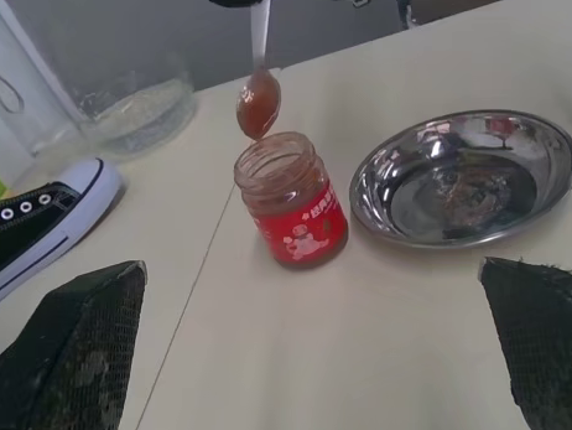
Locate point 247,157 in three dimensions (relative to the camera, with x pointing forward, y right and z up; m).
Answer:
(0.317, -0.025, 0.037)

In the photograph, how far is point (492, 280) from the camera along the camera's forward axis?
0.101 meters

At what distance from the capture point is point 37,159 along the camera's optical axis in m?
0.619

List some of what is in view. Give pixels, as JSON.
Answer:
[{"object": "short open glass jar", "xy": [292, 201]}, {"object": "glass jug", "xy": [133, 112]}]

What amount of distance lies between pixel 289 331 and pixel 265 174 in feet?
0.319

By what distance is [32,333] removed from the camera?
0.215 ft

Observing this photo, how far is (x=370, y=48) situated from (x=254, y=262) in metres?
0.372

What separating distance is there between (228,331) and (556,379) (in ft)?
0.848

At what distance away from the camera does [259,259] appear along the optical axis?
361 millimetres

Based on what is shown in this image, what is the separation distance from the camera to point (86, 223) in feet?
1.584

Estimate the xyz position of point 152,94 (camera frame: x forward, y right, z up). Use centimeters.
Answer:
(63.5, -17.3, 15.6)

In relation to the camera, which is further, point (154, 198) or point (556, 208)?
point (154, 198)

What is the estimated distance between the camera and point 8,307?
44.1 cm

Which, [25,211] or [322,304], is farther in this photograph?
[25,211]

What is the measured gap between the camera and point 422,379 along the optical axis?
0.788ft

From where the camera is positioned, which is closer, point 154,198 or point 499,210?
point 499,210

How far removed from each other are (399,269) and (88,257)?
30.0 centimetres

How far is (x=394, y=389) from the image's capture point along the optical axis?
24.2cm
